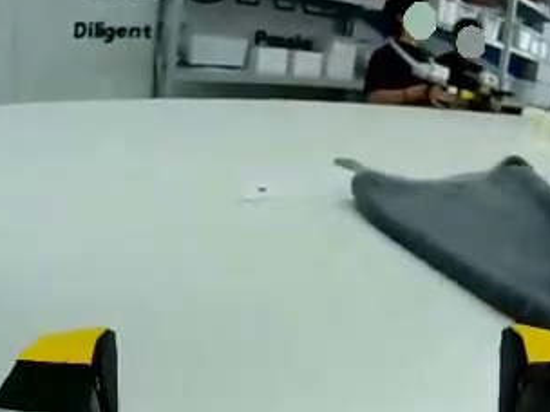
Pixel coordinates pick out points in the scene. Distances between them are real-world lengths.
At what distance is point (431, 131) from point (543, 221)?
536mm

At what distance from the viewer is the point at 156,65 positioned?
93.64 inches

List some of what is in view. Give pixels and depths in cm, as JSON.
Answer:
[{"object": "grey towel", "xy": [516, 239], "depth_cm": 35.2}, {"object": "small white scrap", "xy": [257, 196], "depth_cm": 42.3}, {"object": "white table", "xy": [172, 275], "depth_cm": 27.3}]

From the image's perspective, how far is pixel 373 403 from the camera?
0.595 ft

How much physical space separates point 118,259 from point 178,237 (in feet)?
0.20

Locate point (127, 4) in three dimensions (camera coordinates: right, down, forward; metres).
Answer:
(-0.993, -1.279, 2.126)

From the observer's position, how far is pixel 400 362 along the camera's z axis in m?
0.21

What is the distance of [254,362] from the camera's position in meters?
0.20

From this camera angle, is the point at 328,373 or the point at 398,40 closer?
the point at 328,373

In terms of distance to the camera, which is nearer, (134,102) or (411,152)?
(411,152)

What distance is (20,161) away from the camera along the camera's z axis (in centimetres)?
43.0

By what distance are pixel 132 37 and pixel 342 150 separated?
2182 millimetres

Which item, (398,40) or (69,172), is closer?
(69,172)

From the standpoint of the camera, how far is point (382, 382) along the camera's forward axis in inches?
7.69

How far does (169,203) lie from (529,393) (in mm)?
355

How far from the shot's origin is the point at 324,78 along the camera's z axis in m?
2.49

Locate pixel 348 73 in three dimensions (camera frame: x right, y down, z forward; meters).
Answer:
(0.519, -0.948, 2.598)

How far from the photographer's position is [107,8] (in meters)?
2.07
